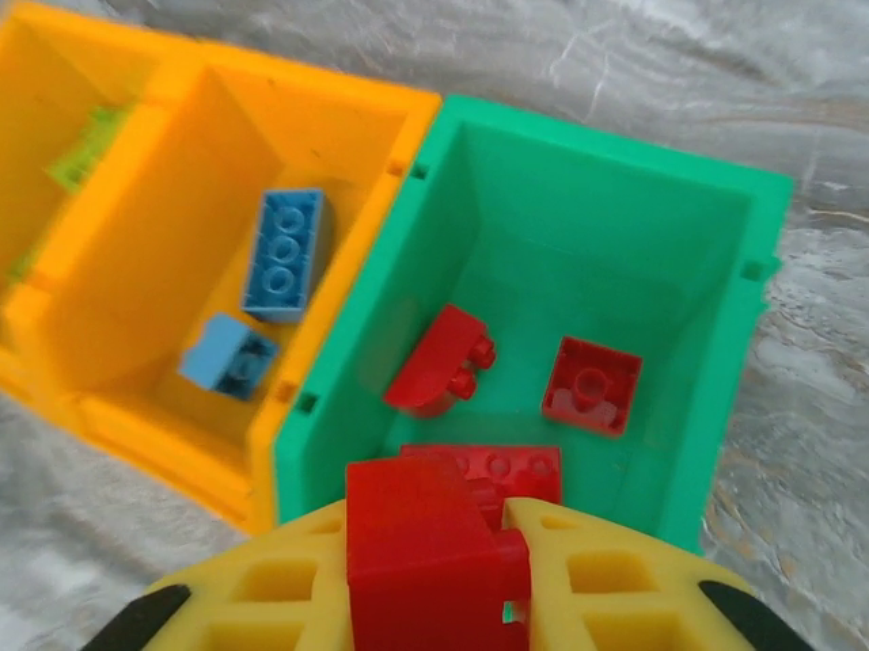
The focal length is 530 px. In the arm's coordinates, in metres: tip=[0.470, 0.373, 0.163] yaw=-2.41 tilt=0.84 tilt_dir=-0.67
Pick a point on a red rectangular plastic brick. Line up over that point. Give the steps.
Red rectangular plastic brick: at (414, 536)
Going straight down, the gripper lands at: (442, 526)
Offset right in the image: about 0.001 m
Offset up in the image: about -0.001 m
Image right, in the arm's axes = (cos(yaw), sin(yaw)) = (cos(-2.41), sin(-2.41)) = (-0.744, -0.668)
Image up, in the arm's axes = (-sin(yaw), cos(yaw)) = (0.668, -0.744)
Move = offset right * image right + offset up * image up = 0.001 * (-0.744, -0.668) + (-0.001) * (0.668, -0.744) = (-0.001, 0.000) m
Goal = tip + move = (0.470, 0.373) + (-0.001, 0.000) = (0.469, 0.373) m
Distance to move = sqrt((-0.001)^2 + 0.000^2) = 0.001 m
Lined up already (within 0.02 m)? 0.001 < 0.02, so yes
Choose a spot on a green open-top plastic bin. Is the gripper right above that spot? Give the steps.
Green open-top plastic bin: at (598, 134)
Going straight down, the gripper lands at: (442, 526)
Offset right in the image: about 0.046 m
Offset up in the image: about 0.125 m
Image right, in the arm's axes = (cos(yaw), sin(yaw)) = (cos(-2.41), sin(-2.41)) = (-0.744, -0.668)
Image up, in the arm's axes = (-sin(yaw), cos(yaw)) = (0.668, -0.744)
Move = offset right * image right + offset up * image up = 0.046 * (-0.744, -0.668) + 0.125 * (0.668, -0.744) = (0.049, -0.124) m
Goal = tip + move = (0.470, 0.373) + (0.049, -0.124) = (0.519, 0.249) m
Distance to move = sqrt(0.049^2 + (-0.124)^2) = 0.133 m
Lined up (within 0.02 m)? 0.133 >= 0.02, so no
